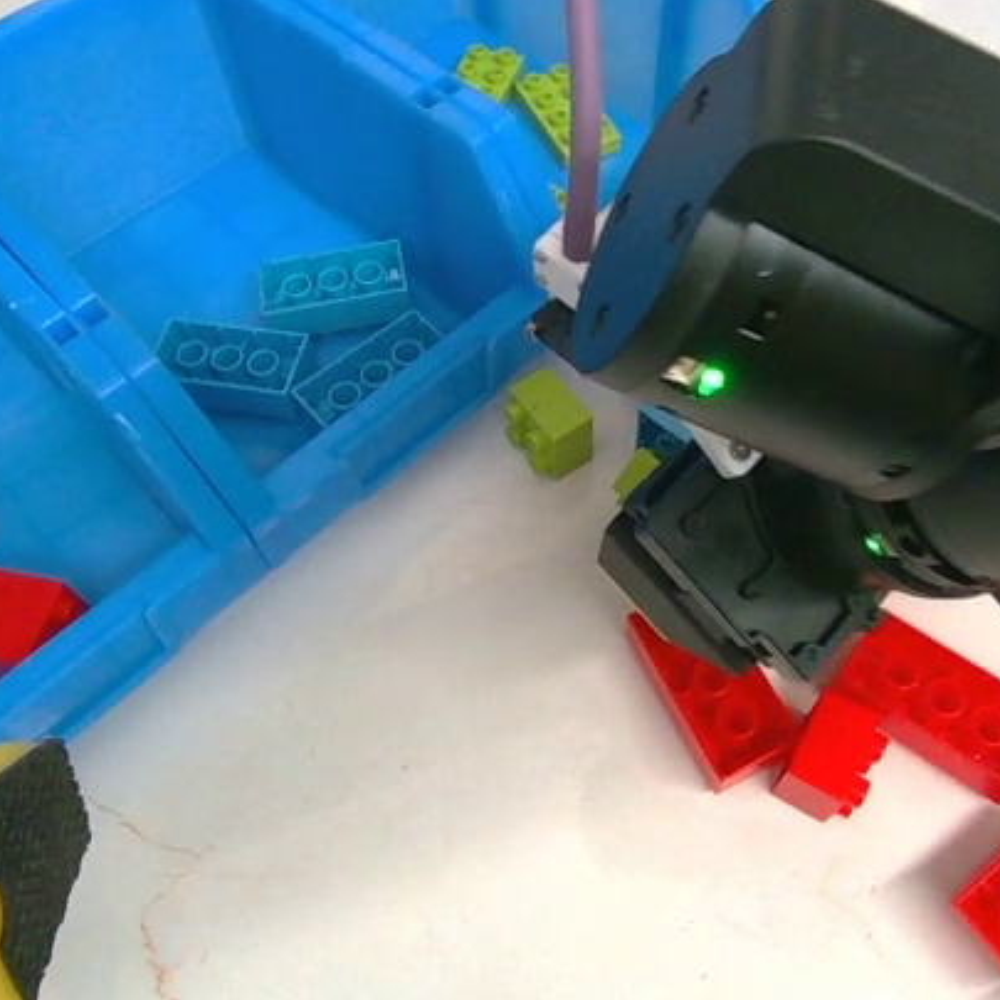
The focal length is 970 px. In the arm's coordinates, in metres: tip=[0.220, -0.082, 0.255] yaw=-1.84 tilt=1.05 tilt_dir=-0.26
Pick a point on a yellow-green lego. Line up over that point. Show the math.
Yellow-green lego: pixel (549, 418)
Where the gripper would land: (578, 995)
Gap right in the image ≈ -0.005 m
Gap up in the image ≈ 0.192 m
Image right, in the arm's axes = (cos(yaw), sin(yaw)) = (cos(-1.84), sin(-1.84)) = (-0.266, -0.964)
Image up, in the arm's axes = (-sin(yaw), cos(yaw)) = (0.964, -0.266)
Move = gap right × image right + gap up × image up = -0.005 × (-0.266, -0.964) + 0.192 × (0.964, -0.266) = (0.186, -0.046) m
Goal = tip + move = (0.220, -0.082) + (0.186, -0.046) = (0.406, -0.128) m
Length of the move = √(0.186² + (-0.046)²) = 0.192 m
Already lined up (within 0.02 m)? 0.192 ≥ 0.02, so no
